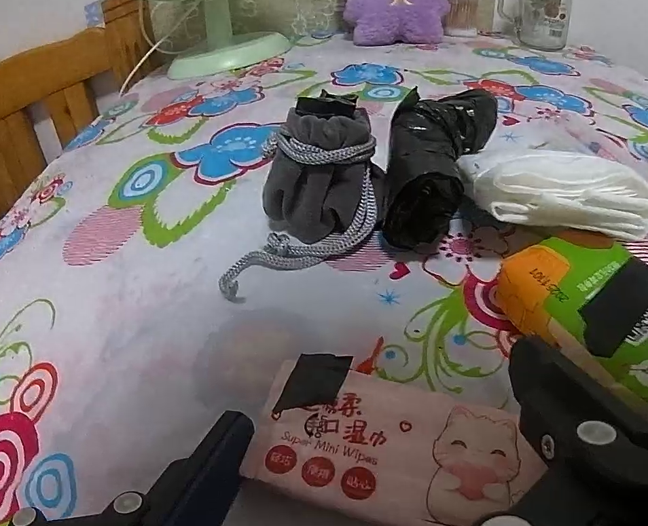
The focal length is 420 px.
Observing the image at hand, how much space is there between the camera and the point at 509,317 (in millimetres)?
132

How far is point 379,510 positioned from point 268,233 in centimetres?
13.5

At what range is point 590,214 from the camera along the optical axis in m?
0.123

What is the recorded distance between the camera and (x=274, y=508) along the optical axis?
0.331ft

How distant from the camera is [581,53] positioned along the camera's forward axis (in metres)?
0.488

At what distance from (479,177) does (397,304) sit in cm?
5.6

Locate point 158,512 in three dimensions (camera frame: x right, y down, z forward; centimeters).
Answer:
(-3.7, 4.8, 7.0)

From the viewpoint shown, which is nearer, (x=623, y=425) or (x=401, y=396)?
(x=623, y=425)

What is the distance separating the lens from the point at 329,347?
0.462 feet

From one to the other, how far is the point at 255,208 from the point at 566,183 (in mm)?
147

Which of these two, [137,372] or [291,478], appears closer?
[291,478]

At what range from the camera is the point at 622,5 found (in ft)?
1.690

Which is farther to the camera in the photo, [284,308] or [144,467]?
[284,308]

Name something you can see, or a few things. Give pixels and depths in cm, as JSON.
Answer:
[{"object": "pink wipes pack", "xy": [397, 458], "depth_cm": 9.5}, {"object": "green pack", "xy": [614, 309], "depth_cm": 10.6}]

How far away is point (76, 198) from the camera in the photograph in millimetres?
267

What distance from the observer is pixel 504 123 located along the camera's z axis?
267 mm

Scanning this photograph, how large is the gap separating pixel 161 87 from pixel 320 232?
41.5cm

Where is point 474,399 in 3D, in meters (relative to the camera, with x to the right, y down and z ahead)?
(0.045, 0.042, 0.117)
